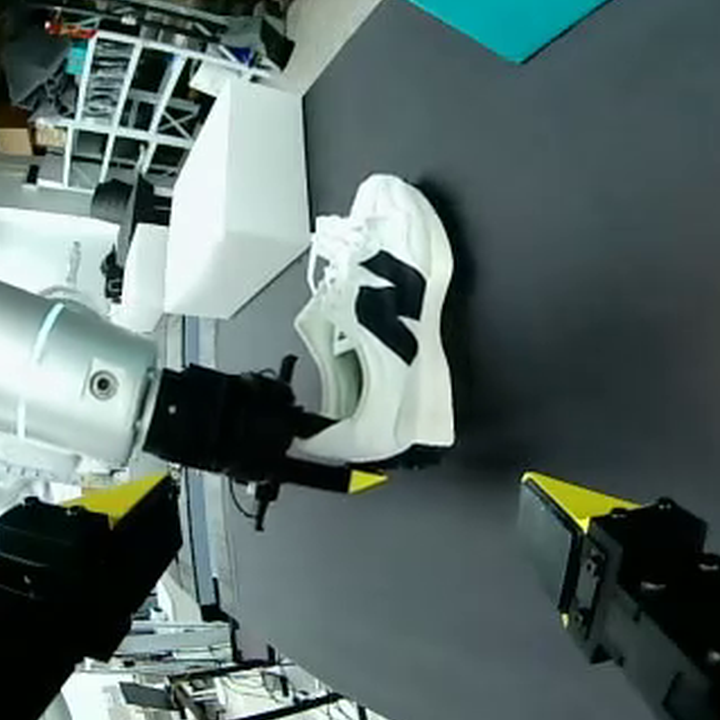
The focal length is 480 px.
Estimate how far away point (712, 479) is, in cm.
22.2
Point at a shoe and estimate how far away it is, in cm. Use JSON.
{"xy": [369, 328], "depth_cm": 38.0}
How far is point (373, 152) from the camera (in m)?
0.585
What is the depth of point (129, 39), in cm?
270.7
